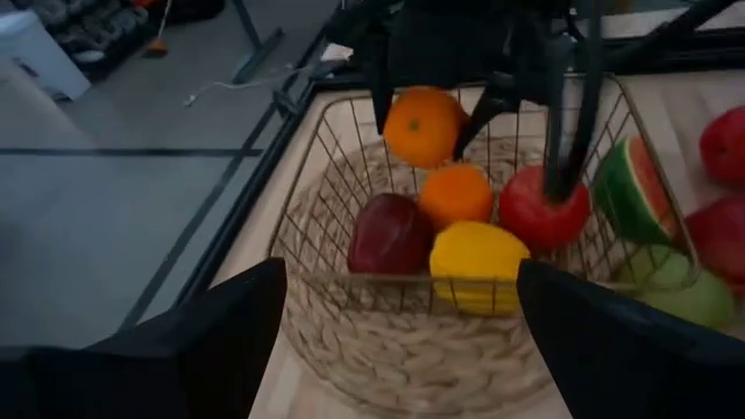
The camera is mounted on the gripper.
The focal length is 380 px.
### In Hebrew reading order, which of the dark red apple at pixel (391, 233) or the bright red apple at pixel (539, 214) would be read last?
the dark red apple

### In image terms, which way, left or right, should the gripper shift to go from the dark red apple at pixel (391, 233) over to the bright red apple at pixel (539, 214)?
right

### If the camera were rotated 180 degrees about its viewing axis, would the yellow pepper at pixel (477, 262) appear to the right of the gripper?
no

